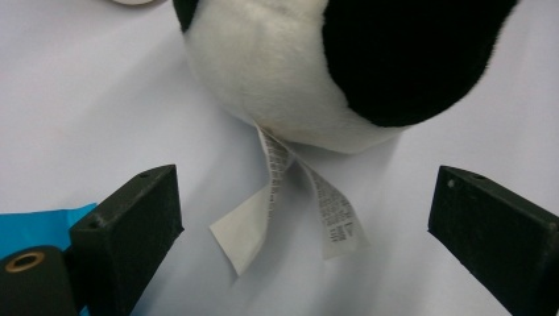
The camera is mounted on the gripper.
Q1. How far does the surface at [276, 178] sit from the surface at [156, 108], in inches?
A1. approximately 4.0 in

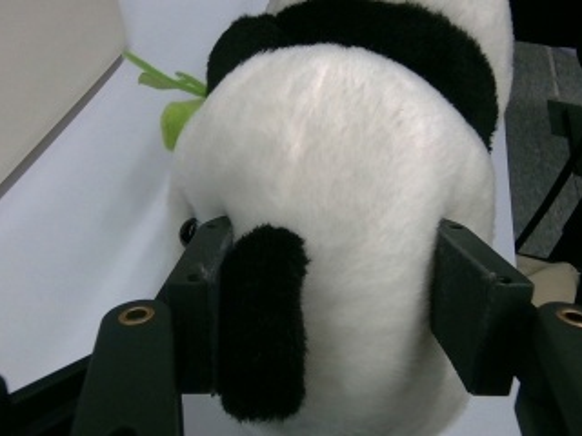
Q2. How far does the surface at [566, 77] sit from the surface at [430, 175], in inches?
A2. approximately 68.6 in

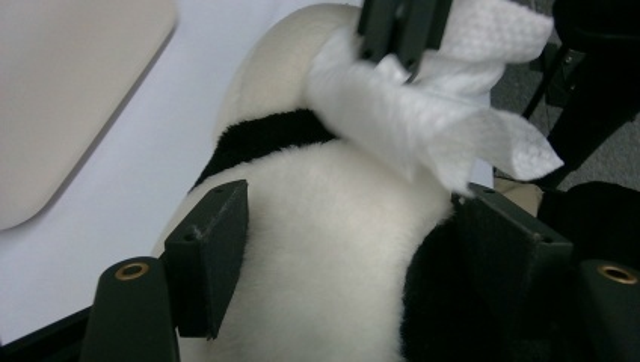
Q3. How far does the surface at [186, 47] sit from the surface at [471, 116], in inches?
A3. approximately 11.2 in

